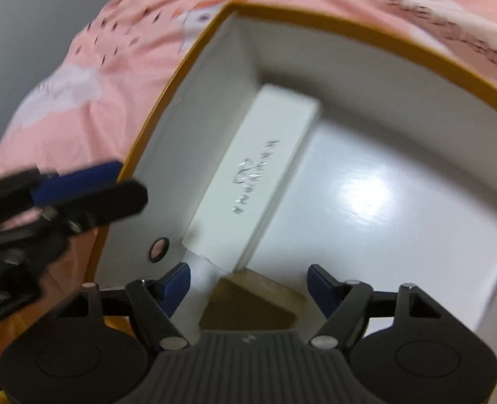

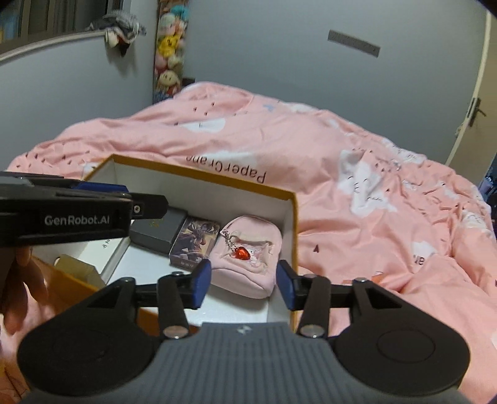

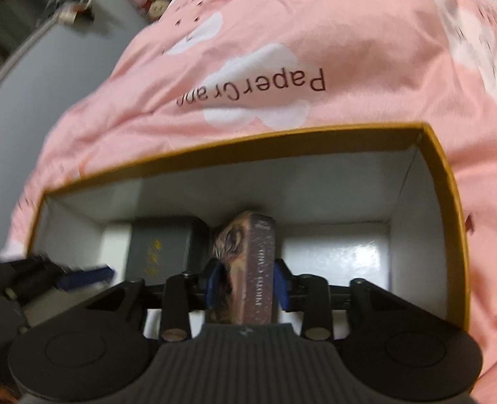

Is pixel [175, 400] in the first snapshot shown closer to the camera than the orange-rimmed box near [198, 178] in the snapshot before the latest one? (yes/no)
Yes.
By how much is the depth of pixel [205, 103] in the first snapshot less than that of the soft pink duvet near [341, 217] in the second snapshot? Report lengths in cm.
23.8
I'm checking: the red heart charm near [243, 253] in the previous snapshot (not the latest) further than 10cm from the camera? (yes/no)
Yes.
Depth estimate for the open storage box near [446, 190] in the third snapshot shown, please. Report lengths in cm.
6.8
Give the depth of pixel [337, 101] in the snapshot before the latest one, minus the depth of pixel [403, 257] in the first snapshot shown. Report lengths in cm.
145.5
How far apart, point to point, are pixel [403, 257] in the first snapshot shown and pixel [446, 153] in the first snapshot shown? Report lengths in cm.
9.4
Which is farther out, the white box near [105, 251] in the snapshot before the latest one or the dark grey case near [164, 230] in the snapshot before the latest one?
dark grey case
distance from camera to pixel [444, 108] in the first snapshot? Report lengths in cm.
11.9
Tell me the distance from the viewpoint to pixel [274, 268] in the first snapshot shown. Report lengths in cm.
21.4
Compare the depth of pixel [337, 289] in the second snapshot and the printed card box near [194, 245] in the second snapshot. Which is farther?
printed card box near [194, 245] in the second snapshot
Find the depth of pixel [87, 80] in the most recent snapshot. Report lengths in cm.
108.8
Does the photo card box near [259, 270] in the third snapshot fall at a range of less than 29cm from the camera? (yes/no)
Yes.
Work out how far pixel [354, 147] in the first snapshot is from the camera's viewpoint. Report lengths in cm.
20.6
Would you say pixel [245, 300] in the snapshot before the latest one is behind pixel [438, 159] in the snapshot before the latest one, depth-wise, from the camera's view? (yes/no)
No.
